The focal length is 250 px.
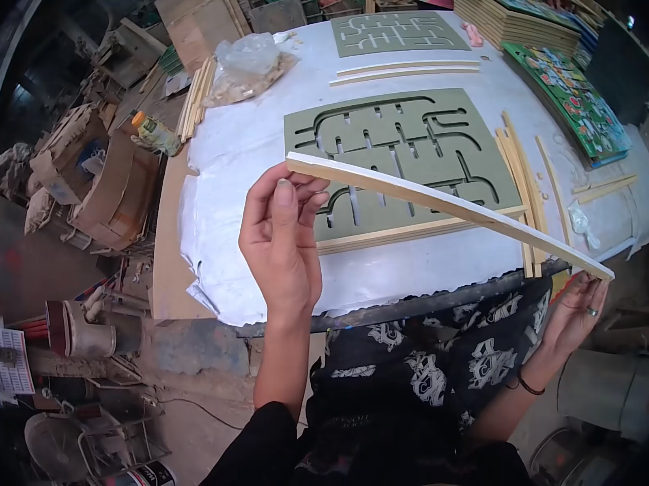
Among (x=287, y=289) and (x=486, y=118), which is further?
(x=486, y=118)

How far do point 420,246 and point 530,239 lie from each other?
0.732ft

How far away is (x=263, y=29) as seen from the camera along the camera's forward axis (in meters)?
1.304

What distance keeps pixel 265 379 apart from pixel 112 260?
1838 mm

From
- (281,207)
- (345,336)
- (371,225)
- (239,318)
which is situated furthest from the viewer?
(345,336)

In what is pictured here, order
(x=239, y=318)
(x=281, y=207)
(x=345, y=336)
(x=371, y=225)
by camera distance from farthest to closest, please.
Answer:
1. (x=345, y=336)
2. (x=239, y=318)
3. (x=371, y=225)
4. (x=281, y=207)

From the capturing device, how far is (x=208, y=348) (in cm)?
107.4

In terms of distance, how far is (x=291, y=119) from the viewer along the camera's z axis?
18.17 inches

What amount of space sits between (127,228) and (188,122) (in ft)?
2.281

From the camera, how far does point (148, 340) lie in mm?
1139

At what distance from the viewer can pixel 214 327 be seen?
109.4 cm

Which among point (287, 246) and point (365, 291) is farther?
point (365, 291)

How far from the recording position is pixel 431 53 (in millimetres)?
472

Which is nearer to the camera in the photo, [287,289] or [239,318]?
[287,289]

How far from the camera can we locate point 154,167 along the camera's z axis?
1.049 metres

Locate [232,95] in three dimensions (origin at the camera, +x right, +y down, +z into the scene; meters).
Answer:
(-0.241, -0.386, 0.540)

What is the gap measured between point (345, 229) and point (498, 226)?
241 mm

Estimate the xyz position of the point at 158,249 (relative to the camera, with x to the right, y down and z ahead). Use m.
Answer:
(-0.375, 0.016, 0.477)

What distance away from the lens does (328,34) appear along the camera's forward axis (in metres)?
0.580

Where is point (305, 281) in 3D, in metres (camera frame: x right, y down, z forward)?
(-0.017, 0.035, 0.223)

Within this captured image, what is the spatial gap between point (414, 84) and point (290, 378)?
23.40 inches

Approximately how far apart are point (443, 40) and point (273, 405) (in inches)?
37.18

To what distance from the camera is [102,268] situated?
125.2cm
